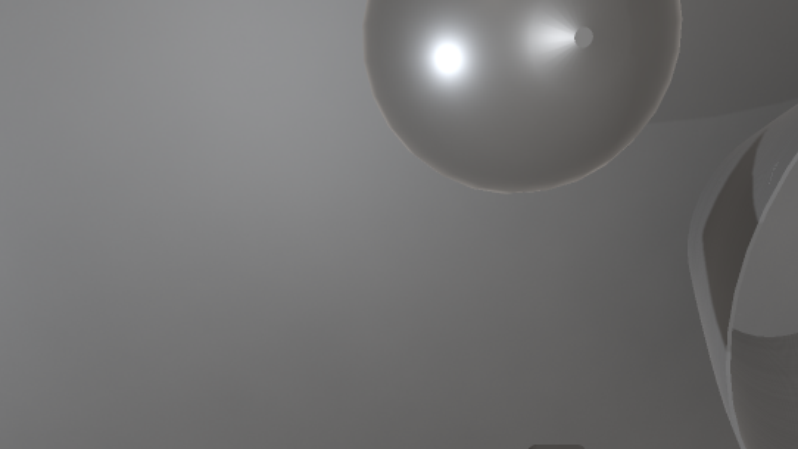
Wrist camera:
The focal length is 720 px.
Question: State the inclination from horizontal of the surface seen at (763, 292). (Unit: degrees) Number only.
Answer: 0

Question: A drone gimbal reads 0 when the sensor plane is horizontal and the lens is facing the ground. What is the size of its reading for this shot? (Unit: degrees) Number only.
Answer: 18

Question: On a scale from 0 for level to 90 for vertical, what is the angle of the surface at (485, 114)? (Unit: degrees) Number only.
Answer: 37

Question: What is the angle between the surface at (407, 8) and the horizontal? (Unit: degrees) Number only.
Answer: 62

